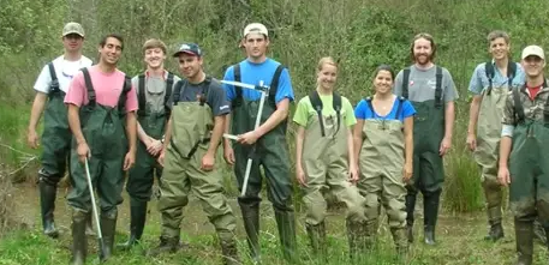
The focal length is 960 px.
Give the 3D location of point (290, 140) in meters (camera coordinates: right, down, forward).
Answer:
(0.18, 0.10, 11.16)

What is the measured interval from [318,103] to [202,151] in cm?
95

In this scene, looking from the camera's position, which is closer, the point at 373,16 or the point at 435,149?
the point at 435,149

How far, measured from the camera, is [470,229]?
9.37 m

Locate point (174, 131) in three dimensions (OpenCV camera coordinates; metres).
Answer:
(-0.75, -0.01, 7.38)

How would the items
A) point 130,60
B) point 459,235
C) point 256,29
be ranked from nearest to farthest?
point 256,29
point 459,235
point 130,60

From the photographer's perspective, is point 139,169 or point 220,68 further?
point 220,68

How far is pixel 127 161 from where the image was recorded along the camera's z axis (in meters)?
7.44

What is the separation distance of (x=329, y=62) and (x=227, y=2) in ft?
29.4

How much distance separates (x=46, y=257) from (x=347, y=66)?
6.05 metres

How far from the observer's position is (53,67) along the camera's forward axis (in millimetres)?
8273

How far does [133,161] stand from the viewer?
7498 mm

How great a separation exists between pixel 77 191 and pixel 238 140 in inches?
49.7

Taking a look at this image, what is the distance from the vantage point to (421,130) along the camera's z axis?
8.01 meters

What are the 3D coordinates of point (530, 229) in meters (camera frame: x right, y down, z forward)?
(1.86, 0.71, 6.94)

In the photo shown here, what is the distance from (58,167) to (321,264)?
4669 mm

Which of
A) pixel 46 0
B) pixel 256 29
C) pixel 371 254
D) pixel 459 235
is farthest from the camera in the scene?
pixel 46 0

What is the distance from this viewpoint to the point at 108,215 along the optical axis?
7.50 metres

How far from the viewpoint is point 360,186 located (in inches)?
299

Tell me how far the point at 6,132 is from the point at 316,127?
7.89 m

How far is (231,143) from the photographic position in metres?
7.42

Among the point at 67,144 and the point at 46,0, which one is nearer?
the point at 67,144
